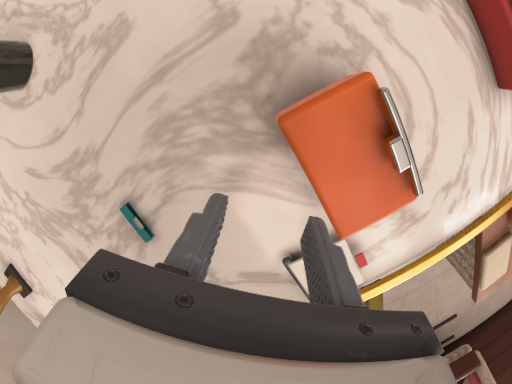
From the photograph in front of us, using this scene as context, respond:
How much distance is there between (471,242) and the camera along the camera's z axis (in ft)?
2.041

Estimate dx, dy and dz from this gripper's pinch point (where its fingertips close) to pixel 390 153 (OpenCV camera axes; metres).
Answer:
(0.095, -0.046, 0.012)

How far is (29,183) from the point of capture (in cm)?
30.2

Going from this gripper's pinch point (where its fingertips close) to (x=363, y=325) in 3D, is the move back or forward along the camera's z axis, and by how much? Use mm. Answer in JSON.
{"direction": "back", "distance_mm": 94}

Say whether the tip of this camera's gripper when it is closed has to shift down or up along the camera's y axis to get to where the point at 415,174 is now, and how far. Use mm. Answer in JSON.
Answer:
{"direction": "up", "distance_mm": 32}

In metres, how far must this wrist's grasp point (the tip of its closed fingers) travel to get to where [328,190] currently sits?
0.075

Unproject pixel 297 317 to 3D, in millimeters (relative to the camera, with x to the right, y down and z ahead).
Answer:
(11, 33, 58)

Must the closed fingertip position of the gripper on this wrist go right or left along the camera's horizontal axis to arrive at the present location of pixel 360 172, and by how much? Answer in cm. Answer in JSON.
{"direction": "right", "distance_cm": 8.2}

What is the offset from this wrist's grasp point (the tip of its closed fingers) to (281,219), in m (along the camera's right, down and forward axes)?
(0.025, 0.017, 0.146)

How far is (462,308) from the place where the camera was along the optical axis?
1596 mm

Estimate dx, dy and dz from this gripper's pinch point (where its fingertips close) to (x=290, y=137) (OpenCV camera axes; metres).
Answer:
(0.021, -0.059, 0.033)

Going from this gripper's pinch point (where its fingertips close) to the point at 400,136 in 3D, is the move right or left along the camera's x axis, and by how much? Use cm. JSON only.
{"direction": "right", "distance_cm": 10.1}

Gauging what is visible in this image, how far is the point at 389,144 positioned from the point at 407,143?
0.021 m

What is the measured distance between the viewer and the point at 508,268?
57.7 cm

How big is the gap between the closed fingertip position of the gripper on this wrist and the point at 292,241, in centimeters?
16.9

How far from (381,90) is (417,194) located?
0.095 metres

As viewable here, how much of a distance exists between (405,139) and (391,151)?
0.062 ft

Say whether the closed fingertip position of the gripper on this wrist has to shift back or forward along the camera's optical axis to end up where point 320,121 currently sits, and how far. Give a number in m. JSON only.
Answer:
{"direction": "forward", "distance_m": 0.026}

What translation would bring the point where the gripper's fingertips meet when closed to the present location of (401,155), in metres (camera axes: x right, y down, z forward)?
(0.103, -0.044, 0.008)

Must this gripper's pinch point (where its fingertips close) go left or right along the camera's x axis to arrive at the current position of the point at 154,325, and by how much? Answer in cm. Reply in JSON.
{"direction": "left", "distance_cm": 2.9}
